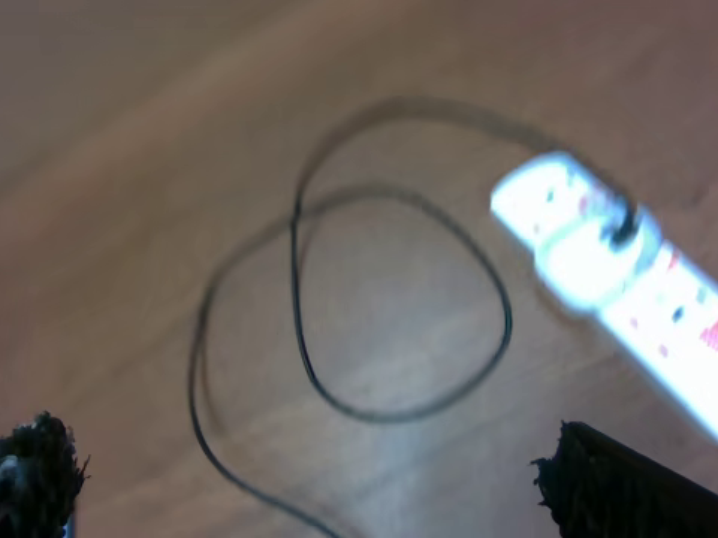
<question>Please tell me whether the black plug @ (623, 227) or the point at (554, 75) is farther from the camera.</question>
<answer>point at (554, 75)</answer>
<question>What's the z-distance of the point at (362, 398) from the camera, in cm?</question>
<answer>36.7</answer>
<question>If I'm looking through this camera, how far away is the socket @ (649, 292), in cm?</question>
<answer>32.3</answer>
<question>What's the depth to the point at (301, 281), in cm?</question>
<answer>40.6</answer>
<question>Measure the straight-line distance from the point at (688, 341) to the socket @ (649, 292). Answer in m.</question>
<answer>0.036</answer>
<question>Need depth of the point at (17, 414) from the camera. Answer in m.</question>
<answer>0.430</answer>
